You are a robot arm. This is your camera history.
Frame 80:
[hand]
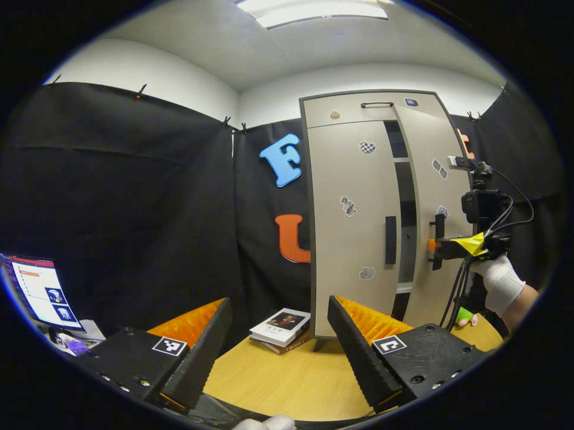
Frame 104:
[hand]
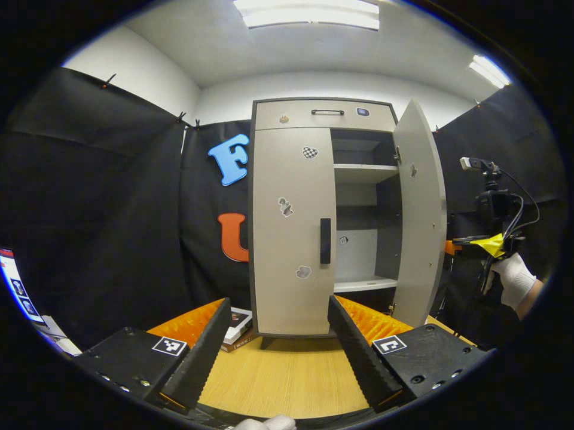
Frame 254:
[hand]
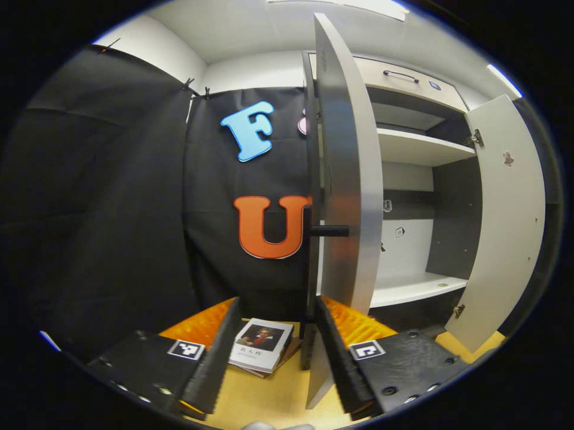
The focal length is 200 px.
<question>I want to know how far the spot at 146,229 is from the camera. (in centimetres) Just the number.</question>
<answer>56.0</answer>
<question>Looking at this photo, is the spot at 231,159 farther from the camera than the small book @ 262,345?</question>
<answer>yes</answer>
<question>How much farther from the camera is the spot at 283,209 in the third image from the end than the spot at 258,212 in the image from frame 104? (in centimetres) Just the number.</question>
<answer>49.4</answer>
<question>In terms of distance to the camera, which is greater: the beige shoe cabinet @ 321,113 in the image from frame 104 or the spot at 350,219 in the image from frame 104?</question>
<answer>spot at 350,219 in the image from frame 104</answer>
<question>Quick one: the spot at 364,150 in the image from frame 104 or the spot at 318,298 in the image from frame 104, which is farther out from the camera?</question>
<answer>spot at 364,150 in the image from frame 104</answer>
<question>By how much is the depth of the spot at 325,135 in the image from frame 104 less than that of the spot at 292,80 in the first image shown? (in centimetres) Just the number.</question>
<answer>87.6</answer>
